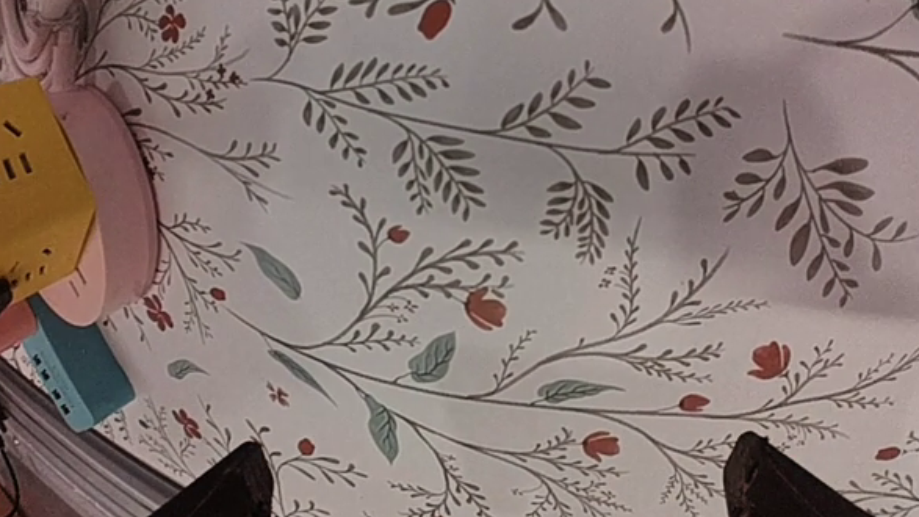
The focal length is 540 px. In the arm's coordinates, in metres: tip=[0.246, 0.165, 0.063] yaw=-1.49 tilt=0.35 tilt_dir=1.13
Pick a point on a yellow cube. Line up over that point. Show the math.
Yellow cube: pixel (43, 207)
Going straight down, the gripper lands at: (558, 340)
Offset right in the picture ≈ -0.145 m
Offset up in the picture ≈ 0.046 m
Picture right, in the arm's axes = (cos(yaw), sin(yaw)) = (cos(-1.49), sin(-1.49)) = (0.081, -0.997)
Picture up, in the arm's axes = (-sin(yaw), cos(yaw)) = (0.997, 0.081)
Move = offset right × picture right + offset up × picture up = -0.145 × (0.081, -0.997) + 0.046 × (0.997, 0.081) = (0.034, 0.148) m
Goal = tip + move = (0.246, 0.165) + (0.034, 0.148) = (0.280, 0.313) m
Distance to move = √(0.034² + 0.148²) = 0.152 m
Lined up to begin with (within 0.02 m)? 0.152 ≥ 0.02, so no
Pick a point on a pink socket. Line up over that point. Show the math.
Pink socket: pixel (116, 270)
Going straight down, the gripper lands at: (558, 340)
Offset right in the picture ≈ -0.158 m
Offset up in the picture ≈ 0.012 m
Picture right, in the arm's axes = (cos(yaw), sin(yaw)) = (cos(-1.49), sin(-1.49)) = (0.081, -0.997)
Picture up, in the arm's axes = (-sin(yaw), cos(yaw)) = (0.997, 0.081)
Move = offset right × picture right + offset up × picture up = -0.158 × (0.081, -0.997) + 0.012 × (0.997, 0.081) = (-0.001, 0.158) m
Goal = tip + move = (0.246, 0.165) + (-0.001, 0.158) = (0.245, 0.323) m
Distance to move = √((-0.001)² + 0.158²) = 0.158 m
Lined up to begin with (within 0.02 m)? 0.158 ≥ 0.02, so no
